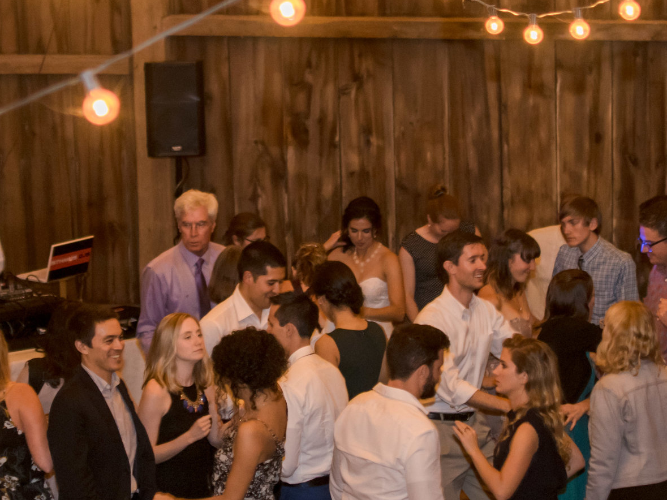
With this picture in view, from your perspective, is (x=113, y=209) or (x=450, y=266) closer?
(x=450, y=266)

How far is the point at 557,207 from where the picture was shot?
26.2ft

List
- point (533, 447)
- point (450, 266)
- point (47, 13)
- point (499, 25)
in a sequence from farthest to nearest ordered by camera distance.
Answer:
point (47, 13) → point (499, 25) → point (450, 266) → point (533, 447)

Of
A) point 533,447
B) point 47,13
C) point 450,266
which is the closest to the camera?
point 533,447

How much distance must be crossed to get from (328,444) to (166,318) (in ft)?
2.21

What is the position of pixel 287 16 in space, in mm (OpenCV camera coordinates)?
(-162, -815, 4666)

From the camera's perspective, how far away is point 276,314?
446 cm

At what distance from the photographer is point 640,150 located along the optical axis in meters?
7.85

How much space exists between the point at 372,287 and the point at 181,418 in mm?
1923

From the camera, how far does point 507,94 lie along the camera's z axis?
7.93 metres

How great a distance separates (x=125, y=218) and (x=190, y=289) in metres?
2.63

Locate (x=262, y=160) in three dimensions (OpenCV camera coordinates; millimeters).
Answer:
(-434, -545, 8148)

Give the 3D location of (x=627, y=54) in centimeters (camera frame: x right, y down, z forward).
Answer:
(168, -112, 781)

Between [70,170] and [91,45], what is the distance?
2.66ft

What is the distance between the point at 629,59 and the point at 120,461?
474cm

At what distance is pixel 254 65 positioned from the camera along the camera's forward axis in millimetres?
8083

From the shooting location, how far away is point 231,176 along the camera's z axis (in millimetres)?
8190

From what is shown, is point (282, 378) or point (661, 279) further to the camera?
point (661, 279)

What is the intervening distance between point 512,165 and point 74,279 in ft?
8.99

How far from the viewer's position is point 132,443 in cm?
421

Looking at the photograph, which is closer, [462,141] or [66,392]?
[66,392]

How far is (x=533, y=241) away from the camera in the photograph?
5.41 m

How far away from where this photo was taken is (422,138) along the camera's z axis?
26.3 ft
